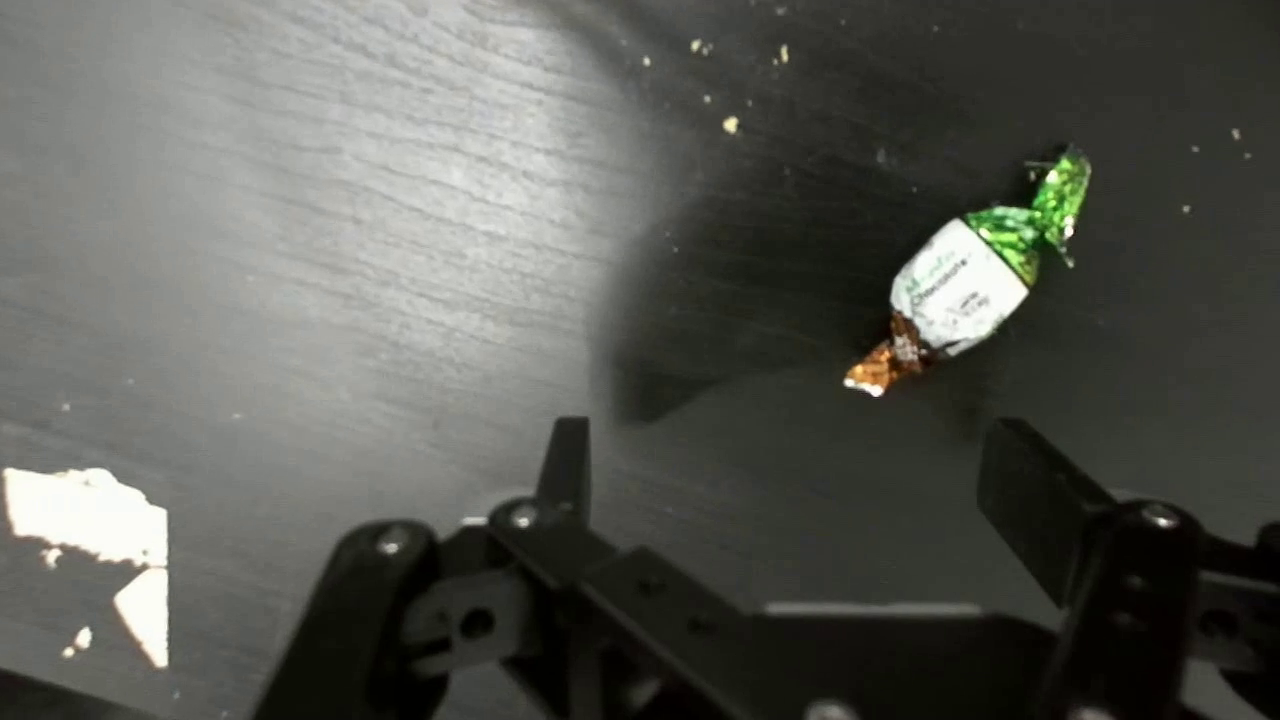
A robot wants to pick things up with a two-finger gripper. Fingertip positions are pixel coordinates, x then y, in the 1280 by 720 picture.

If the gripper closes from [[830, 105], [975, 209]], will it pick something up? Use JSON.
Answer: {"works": false, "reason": "finger_hits_object"}

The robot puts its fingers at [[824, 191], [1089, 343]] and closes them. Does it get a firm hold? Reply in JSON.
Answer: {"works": true}

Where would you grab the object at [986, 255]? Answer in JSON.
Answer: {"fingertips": [[876, 212], [1023, 337]]}

